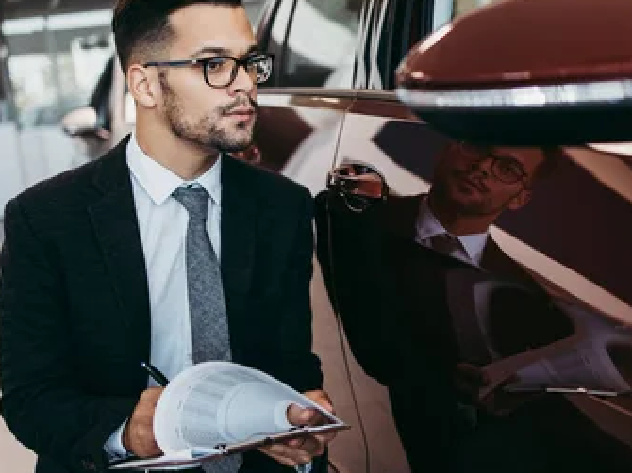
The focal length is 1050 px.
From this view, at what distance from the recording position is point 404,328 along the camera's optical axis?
1.42 m

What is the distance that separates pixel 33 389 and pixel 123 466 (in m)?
0.25

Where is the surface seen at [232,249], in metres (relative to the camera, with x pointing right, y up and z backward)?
(-0.13, -0.02, -1.66)

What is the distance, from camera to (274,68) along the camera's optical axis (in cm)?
261

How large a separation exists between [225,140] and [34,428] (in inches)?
20.3

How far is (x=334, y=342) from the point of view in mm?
1743

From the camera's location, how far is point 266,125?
2.20 m

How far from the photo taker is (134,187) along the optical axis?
169 centimetres

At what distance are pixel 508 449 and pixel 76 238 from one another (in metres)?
0.76

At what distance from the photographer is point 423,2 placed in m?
1.68

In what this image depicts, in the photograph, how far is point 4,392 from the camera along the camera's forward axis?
5.42 feet

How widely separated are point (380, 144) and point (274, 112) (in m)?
0.70

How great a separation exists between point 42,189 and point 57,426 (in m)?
0.37

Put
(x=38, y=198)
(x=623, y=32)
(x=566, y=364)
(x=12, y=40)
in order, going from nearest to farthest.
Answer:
(x=623, y=32)
(x=566, y=364)
(x=38, y=198)
(x=12, y=40)

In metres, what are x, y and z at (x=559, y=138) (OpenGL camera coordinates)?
(0.20, 0.08, -0.87)

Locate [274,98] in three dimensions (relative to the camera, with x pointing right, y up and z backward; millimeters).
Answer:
(-88, 294, -2271)

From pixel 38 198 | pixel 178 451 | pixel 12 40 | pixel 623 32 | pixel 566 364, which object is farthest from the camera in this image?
pixel 12 40

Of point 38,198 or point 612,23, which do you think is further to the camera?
point 38,198

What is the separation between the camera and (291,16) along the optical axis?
257cm

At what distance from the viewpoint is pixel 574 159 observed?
40.8 inches

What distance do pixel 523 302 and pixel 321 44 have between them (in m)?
1.27

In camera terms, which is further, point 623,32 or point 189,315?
point 189,315

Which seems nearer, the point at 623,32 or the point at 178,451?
the point at 623,32
